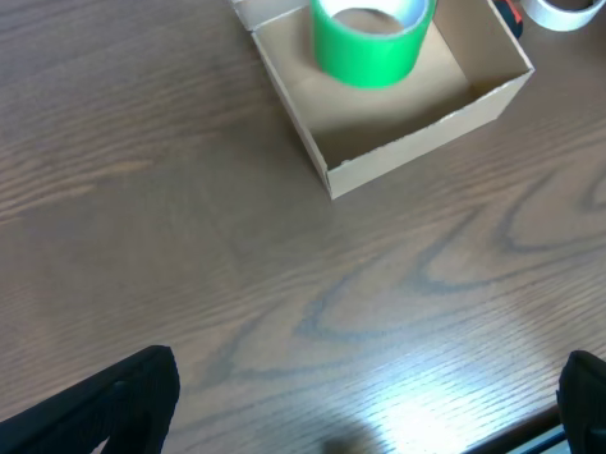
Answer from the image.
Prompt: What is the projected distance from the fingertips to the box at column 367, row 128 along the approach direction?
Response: 35.7 cm

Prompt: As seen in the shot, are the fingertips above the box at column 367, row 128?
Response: no

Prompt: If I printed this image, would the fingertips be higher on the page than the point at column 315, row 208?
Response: no

